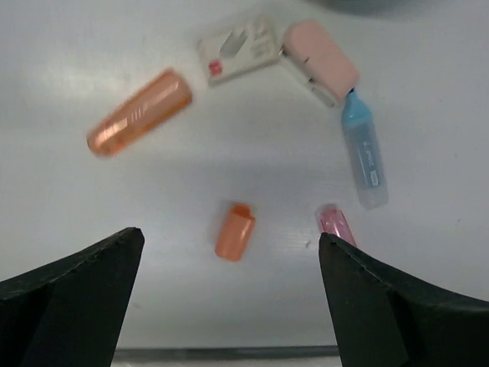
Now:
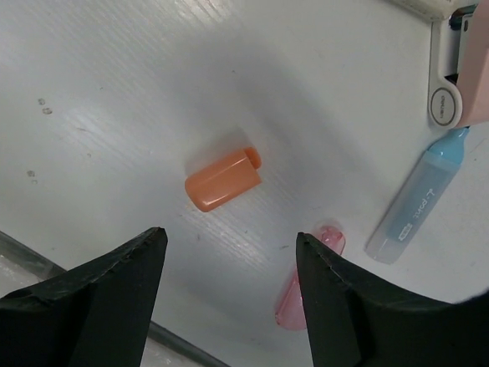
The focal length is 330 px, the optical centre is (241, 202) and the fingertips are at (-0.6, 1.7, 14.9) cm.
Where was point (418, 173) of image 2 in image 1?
[349, 139]
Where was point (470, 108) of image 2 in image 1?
[331, 91]
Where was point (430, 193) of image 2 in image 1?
[366, 144]
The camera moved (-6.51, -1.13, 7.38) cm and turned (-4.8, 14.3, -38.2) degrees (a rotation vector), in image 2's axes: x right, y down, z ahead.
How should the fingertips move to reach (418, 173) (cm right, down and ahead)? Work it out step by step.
Match in image 1: (349, 139)
Lens distortion: small
Corrected for the turn = (349, 139) rotated by (4.8, -14.3, 38.2) degrees = (293, 168)
Parallax in x = 293 − 418 = -125 px
Pixels from centre = 293 − 241 = 52 px
Depth = (focal length × move right − pixels from centre × move ahead) / parallax = (330 × (-6.51) − 52 × 7.38) / (-125) = (-2148.3 − 383.76) / (-125) = -2532.06 / (-125) = 20.3 cm
Right of the camera ≈ 11.1 cm
Down from the camera ≈ -1.8 cm
From the fingertips = (right, down, depth) − fingertips = (11.1, -1.8, 20.3) − (-0.6, 1.7, 14.9) = (11.7, -3.5, 5.4) cm
Between the fingers? no
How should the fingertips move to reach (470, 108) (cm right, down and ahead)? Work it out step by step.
Match in image 1: (331, 91)
Lens distortion: small
Corrected for the turn = (331, 91) rotated by (4.8, -14.3, 38.2) degrees = (309, 121)
Parallax in x = 309 − 470 = -161 px
Pixels from centre = 309 − 241 = 68 px
Depth = (focal length × move right − pixels from centre × move ahead) / parallax = (330 × (-6.51) − 68 × 7.38) / (-161) = (-2148.3 − 501.84) / (-161) = -2650.14 / (-161) = 16.5 cm
Right of the camera ≈ 11.6 cm
Down from the camera ≈ -4.8 cm
From the fingertips = (right, down, depth) − fingertips = (11.6, -4.8, 16.5) − (-0.6, 1.7, 14.9) = (12.2, -6.5, 1.6) cm
Between the fingers? no
